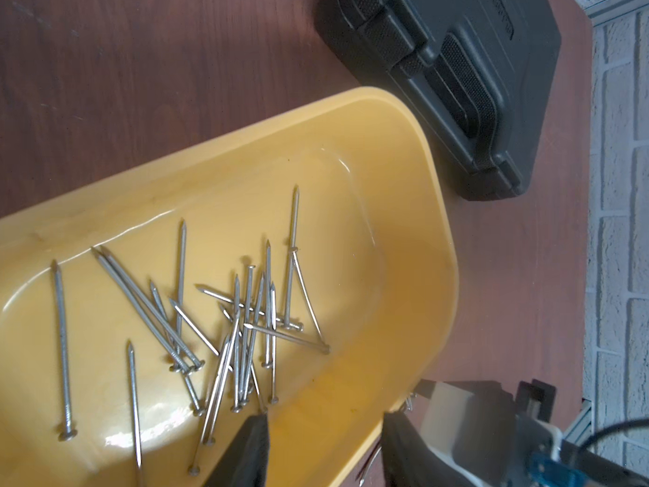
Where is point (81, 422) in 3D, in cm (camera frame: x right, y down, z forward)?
(-11.5, 7.9, 14.9)

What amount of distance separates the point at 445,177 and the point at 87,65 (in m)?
0.287

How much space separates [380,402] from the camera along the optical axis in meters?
0.187

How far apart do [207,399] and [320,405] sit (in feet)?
0.224

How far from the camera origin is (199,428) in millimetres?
180

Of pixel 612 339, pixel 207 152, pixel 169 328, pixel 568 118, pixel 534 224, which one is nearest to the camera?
pixel 207 152

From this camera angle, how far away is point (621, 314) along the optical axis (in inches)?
23.81

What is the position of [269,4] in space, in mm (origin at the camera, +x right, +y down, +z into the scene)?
(-35, -142, 201)

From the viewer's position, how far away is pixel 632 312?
1.938ft

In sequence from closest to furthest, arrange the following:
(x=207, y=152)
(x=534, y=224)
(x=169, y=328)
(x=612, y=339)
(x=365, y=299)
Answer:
(x=207, y=152)
(x=169, y=328)
(x=365, y=299)
(x=534, y=224)
(x=612, y=339)

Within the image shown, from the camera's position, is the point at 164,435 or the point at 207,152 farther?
the point at 164,435

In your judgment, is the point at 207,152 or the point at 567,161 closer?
the point at 207,152

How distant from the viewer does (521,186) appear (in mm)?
281

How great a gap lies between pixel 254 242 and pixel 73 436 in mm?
122

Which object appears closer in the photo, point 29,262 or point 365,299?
point 29,262

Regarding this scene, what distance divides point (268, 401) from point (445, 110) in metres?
0.235

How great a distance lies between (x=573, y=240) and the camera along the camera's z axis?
55.7cm

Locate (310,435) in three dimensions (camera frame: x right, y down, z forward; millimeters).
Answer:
(-8, 104, 183)

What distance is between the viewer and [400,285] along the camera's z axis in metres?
0.250

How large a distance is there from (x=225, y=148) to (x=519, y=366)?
0.490 metres

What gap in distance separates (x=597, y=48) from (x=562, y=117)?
241 mm

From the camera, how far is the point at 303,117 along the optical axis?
0.140m

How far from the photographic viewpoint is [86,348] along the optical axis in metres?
0.149
